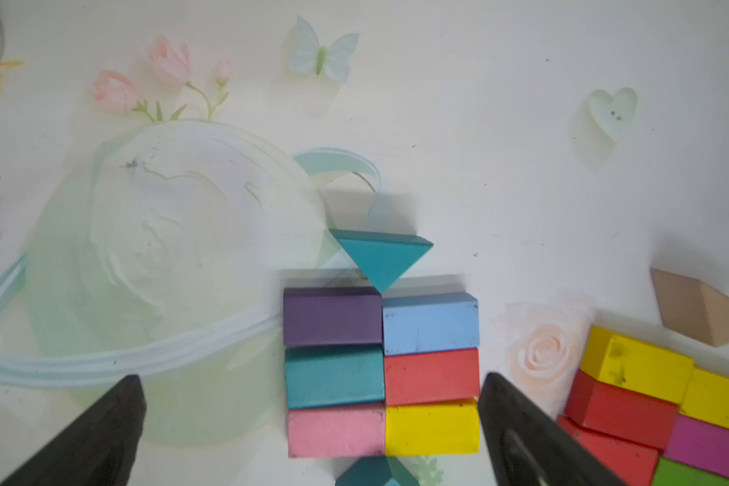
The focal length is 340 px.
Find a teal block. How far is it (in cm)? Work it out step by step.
Pixel: (331, 376)
Edge pixels: (286, 378), (383, 373)
Size in pixels = sqrt((383 - 286)^2 + (378 - 373)^2) = 97 px
Real size ≈ 5.9 cm
Depth = focal length * real size / size in pixels = 340 * 5.9 / 97 = 20.7 cm
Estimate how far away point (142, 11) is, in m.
0.205
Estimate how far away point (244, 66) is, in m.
0.210
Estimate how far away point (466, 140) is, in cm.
22.1
